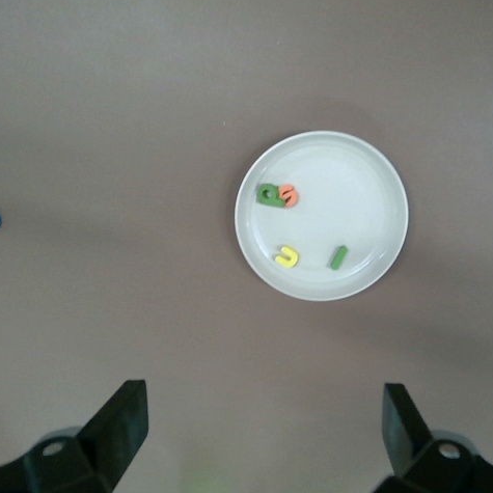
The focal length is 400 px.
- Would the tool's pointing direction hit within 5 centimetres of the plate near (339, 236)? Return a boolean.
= False
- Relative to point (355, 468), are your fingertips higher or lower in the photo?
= Higher
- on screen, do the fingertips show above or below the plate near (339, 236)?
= Below
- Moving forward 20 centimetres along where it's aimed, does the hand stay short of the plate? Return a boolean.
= True
